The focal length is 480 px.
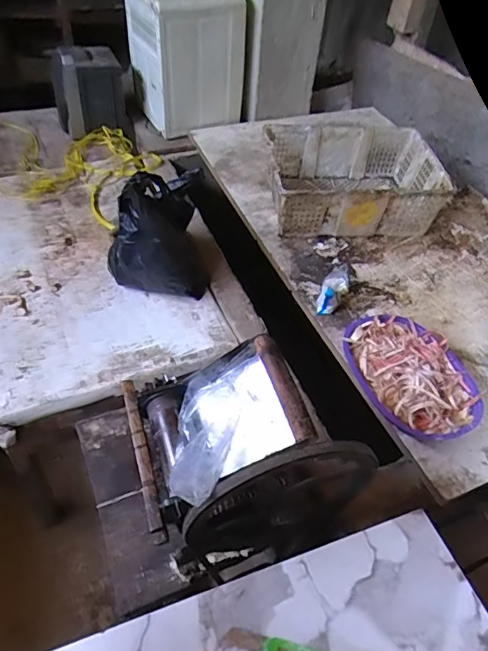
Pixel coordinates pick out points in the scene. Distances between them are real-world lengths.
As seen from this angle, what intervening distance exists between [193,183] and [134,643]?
0.90m

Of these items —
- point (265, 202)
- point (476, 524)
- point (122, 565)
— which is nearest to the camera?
point (122, 565)

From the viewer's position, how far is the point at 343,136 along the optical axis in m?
1.48

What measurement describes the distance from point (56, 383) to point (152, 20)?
1.18m

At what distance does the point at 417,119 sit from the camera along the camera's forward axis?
1789 millimetres

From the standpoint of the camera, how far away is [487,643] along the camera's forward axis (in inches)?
20.76

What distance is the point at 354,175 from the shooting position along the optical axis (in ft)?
5.13

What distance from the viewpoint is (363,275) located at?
1.26 metres

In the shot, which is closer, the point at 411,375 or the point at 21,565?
the point at 411,375

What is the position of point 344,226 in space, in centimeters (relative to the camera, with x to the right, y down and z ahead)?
(28.0, -27.5, 134.0)

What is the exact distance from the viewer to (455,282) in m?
1.26

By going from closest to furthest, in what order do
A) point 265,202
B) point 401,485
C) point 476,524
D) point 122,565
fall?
1. point 122,565
2. point 401,485
3. point 476,524
4. point 265,202

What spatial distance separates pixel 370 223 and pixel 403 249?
4.67 inches

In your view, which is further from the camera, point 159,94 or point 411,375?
point 159,94

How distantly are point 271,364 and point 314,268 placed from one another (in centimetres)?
67.3

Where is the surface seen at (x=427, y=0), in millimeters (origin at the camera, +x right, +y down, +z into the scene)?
(637, -1131, 1677)

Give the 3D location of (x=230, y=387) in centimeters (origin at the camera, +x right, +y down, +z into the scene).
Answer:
(-1.9, 8.5, 65.6)

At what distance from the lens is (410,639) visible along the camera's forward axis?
52.6 centimetres

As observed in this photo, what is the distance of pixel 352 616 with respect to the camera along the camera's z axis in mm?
537

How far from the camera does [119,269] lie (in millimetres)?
1167

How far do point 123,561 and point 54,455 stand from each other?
2.371 ft

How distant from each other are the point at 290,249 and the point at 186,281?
1.041ft

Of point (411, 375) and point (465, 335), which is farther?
point (465, 335)
